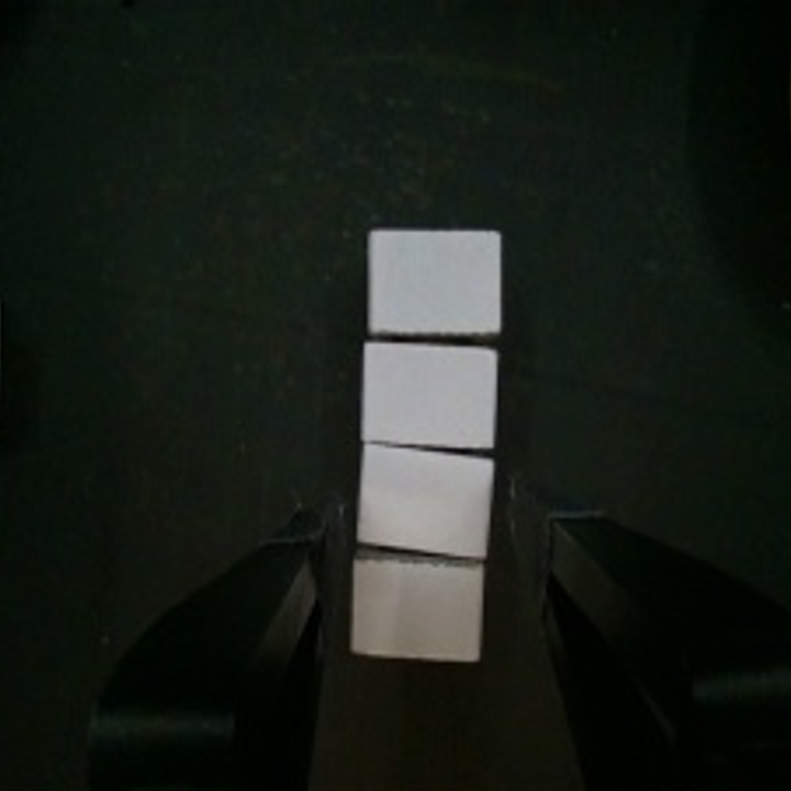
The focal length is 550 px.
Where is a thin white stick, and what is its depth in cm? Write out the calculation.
Position in the image: (428, 439)
Opposite edges: (362, 397), (495, 397)
Span in pixels = 495 − 362 = 133 px
Real span ≈ 3.7 cm
Distance from the camera = focal length × real span / span in pixels = 550 × 3.7 / 133 = 15.3 cm
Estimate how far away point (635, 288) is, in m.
0.183
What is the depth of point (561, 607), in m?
0.120
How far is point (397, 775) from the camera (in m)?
0.193
